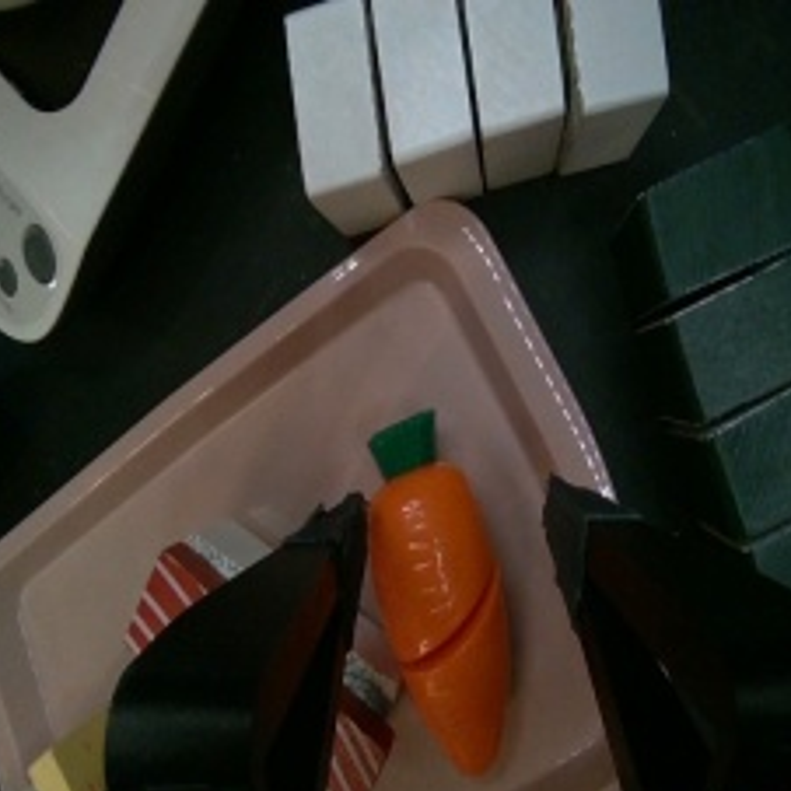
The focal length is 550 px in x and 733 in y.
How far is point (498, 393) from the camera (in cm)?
15.6
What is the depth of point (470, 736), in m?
0.135
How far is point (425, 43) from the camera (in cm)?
12.1
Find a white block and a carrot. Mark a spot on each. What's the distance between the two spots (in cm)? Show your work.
White block: pixel (614, 47), depth ≈ 11.7 cm
Carrot: pixel (439, 579), depth ≈ 12.9 cm
Offset across the image ≈ 9.6 cm
Depth offset = 12.9 - 11.7 = 1.2 cm
Distance = √(offset across the image² + depth offset²) = √(9.6² + 1.2²) = 9.7 cm
